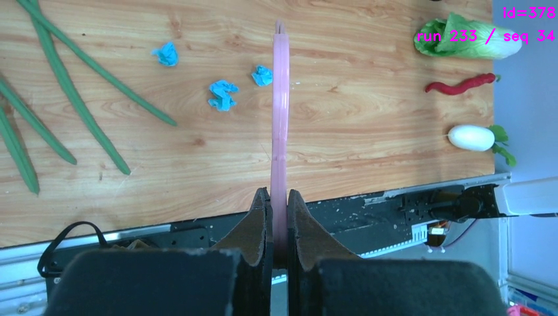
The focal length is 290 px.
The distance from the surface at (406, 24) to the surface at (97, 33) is 574 mm.
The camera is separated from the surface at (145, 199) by 401 mm.
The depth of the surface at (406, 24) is 605 mm.
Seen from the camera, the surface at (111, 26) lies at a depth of 378 mm.
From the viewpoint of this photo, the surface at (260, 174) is 475 mm away.
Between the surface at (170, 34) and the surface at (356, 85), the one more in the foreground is the surface at (170, 34).
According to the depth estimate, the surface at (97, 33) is 372 mm from the camera.
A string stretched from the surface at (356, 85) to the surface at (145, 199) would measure 423 mm.
